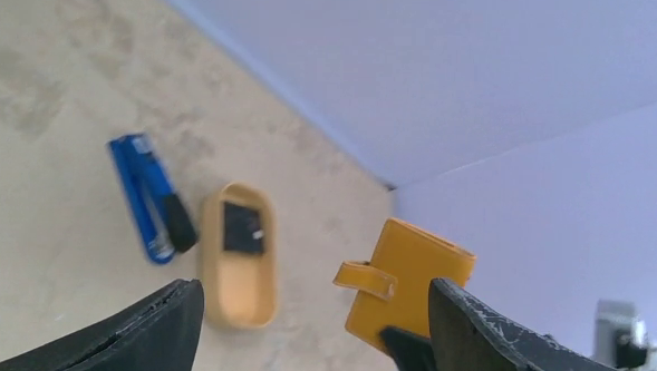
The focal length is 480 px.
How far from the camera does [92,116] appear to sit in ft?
1.789

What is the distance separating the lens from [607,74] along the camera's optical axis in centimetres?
82.2

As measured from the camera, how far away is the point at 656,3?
0.703m

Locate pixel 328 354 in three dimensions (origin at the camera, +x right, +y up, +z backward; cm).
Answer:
(0.0, -27.0, -74.9)

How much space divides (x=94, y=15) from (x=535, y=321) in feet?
2.670

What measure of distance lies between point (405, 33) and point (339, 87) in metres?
0.160

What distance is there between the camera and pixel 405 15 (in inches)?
29.21

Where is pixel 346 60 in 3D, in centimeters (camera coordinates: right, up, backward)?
(3.1, 21.1, -82.5)

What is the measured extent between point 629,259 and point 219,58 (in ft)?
2.430

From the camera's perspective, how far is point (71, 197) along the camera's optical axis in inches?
19.52

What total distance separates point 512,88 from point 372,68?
257mm

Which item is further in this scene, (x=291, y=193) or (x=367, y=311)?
(x=291, y=193)

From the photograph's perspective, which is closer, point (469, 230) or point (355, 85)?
point (355, 85)

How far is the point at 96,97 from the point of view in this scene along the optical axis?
55.9cm

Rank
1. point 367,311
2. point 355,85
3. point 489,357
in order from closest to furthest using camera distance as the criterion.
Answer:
point 489,357 → point 367,311 → point 355,85

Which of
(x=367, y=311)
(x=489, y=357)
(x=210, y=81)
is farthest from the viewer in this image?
(x=210, y=81)

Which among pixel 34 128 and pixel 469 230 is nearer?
pixel 34 128

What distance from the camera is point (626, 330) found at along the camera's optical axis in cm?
27.9

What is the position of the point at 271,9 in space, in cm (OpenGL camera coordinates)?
(-8.6, 26.7, -74.6)

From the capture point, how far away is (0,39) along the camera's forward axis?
1.610ft

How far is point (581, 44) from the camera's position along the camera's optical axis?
0.771 m

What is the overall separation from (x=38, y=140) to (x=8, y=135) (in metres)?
0.027

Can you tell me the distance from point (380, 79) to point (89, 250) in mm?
559
